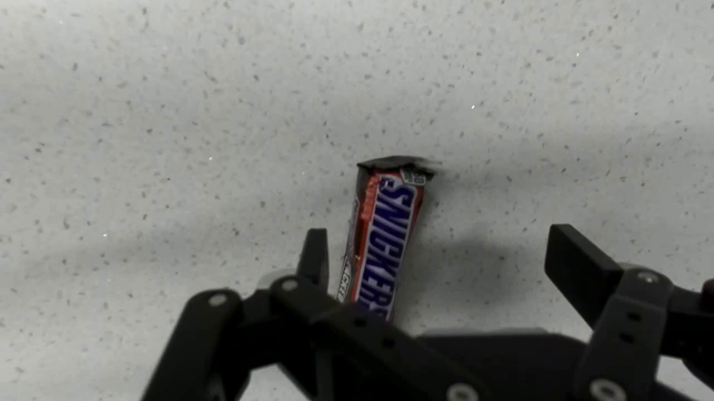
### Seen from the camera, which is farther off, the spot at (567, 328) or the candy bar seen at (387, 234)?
spot at (567, 328)

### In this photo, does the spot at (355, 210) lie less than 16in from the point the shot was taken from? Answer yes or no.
yes

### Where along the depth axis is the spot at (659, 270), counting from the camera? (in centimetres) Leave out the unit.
23.4

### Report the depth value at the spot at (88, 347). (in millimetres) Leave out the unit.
219

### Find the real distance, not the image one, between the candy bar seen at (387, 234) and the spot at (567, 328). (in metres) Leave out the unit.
0.137

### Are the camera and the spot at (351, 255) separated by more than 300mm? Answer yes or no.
no

